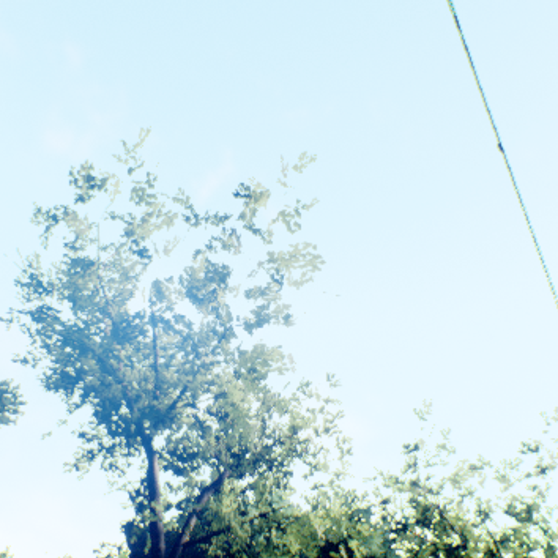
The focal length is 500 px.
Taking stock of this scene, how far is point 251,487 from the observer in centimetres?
2363

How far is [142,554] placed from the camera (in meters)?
61.6

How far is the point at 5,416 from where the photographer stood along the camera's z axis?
43.8 meters

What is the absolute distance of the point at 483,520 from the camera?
37568mm

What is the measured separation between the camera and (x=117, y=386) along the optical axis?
20397 millimetres

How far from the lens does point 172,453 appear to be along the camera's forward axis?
25595 millimetres

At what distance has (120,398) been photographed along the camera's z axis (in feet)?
66.7
